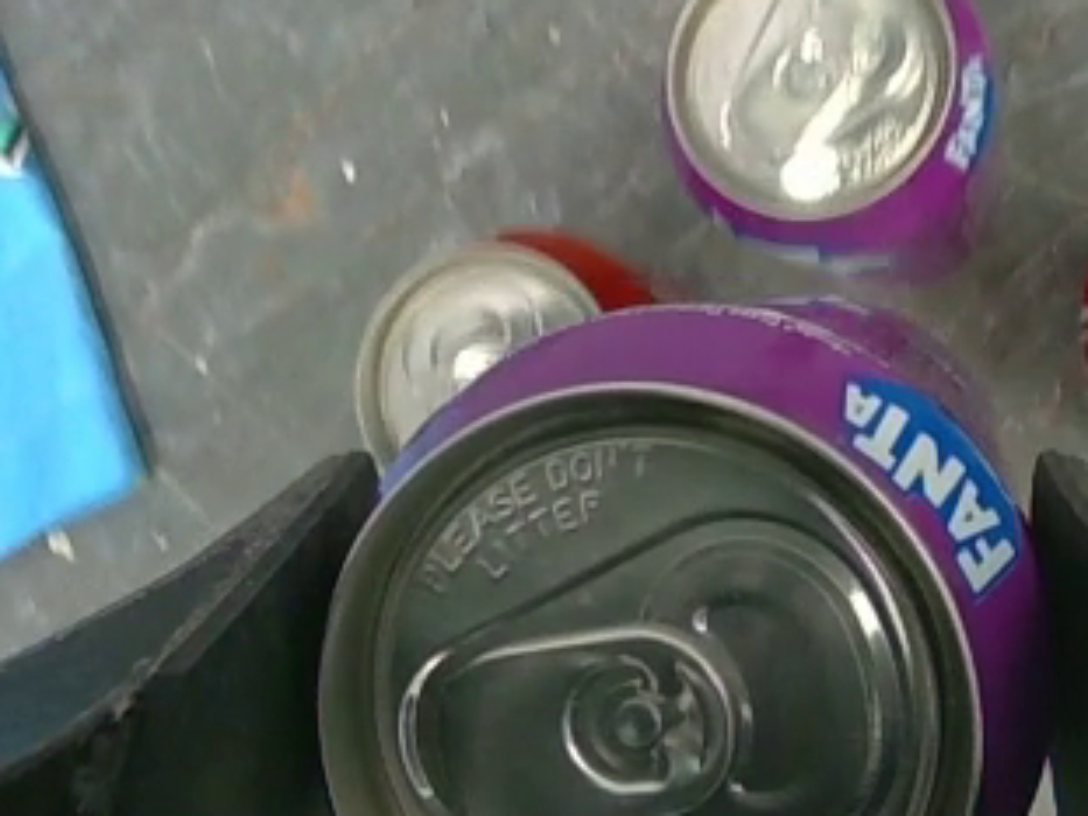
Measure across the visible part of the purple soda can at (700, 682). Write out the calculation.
Real size ~ 6.0 cm
Edges: (323, 692), (1043, 673)
Apparent size = sqrt((1043 - 323)**2 + (692 - 673)**2) = 720 px
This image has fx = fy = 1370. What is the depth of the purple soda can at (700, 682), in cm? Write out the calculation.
Distance from the camera = focal length * real size / apparent size = 1370 * 6.0 / 720 = 11.4 cm
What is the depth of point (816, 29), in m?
0.252
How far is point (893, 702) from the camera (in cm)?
10.7
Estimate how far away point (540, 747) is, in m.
0.109
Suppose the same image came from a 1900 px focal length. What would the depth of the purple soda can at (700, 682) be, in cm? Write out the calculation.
Distance from the camera = focal length * real size / apparent size = 1900 * 6.0 / 720 = 15.8 cm
